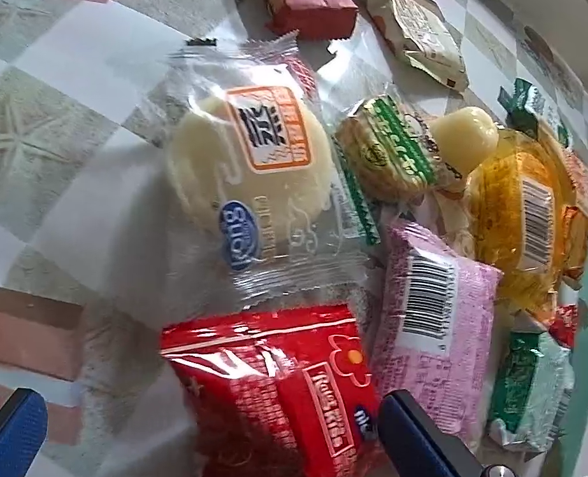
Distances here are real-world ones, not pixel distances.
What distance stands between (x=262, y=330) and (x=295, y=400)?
0.89 inches

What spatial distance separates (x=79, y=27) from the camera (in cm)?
14.8

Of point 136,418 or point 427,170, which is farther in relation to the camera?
point 427,170

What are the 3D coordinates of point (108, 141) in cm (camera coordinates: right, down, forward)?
(-7.1, -4.0, 13.9)

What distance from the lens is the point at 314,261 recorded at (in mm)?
160

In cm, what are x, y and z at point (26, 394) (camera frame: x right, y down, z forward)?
(-7.2, 4.2, 8.2)

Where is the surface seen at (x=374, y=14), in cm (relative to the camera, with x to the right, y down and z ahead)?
(6.1, -14.8, 22.7)

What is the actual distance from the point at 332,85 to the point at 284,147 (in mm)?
92

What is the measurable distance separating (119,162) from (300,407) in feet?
0.36

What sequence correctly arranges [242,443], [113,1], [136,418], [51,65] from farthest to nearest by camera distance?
[113,1], [51,65], [136,418], [242,443]

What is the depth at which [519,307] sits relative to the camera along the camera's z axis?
0.19 m

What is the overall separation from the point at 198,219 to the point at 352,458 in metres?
0.09

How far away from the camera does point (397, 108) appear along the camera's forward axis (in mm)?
177

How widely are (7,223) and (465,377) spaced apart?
179 millimetres

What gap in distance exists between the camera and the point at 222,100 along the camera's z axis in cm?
11.6

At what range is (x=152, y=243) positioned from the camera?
0.14 meters

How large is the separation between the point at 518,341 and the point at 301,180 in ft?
0.51

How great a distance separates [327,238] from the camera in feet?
0.53

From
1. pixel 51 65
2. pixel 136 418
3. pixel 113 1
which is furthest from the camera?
pixel 113 1

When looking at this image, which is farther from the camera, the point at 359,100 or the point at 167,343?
the point at 359,100

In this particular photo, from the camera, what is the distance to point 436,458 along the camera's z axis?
0.257 ft

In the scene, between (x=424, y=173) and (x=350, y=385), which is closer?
(x=350, y=385)

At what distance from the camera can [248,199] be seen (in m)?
0.11
